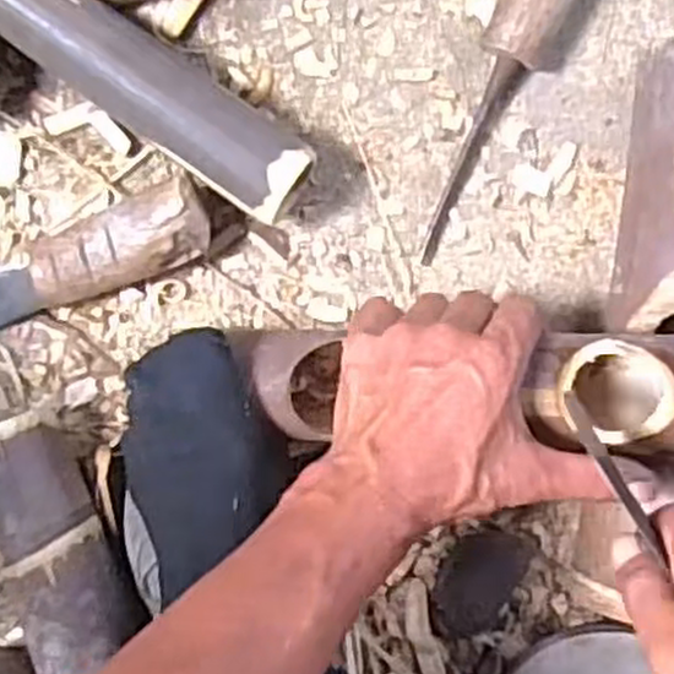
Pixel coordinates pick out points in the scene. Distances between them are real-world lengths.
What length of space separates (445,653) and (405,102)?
0.321 meters

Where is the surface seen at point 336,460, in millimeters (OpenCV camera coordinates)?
(-1, 58, 448)

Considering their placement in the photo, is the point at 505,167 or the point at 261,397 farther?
the point at 505,167

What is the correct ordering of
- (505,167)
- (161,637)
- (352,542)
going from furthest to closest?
(505,167)
(352,542)
(161,637)

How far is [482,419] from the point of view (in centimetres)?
44.5

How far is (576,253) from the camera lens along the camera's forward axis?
55.6 cm

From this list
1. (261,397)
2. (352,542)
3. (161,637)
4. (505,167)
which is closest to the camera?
(161,637)

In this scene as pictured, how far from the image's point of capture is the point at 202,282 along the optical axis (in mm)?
561

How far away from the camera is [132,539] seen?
549mm

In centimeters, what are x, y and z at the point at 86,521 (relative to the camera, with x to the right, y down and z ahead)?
(-14.4, 10.6, 53.7)

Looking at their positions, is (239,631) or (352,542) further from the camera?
(352,542)

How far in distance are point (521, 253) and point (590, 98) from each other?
9.7cm

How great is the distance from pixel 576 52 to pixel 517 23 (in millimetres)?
54

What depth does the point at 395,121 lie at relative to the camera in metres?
0.551

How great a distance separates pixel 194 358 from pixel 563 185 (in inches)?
9.43

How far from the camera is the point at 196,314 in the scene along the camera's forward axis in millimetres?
564

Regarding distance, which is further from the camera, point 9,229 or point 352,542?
point 9,229

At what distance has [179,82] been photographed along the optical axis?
0.505 m

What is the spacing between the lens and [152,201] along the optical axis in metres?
0.516

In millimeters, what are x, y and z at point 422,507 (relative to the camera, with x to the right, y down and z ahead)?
(38, 77, 436)

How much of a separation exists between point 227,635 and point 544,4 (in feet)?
1.191

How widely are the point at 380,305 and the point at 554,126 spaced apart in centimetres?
15.2

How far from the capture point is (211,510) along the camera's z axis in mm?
480
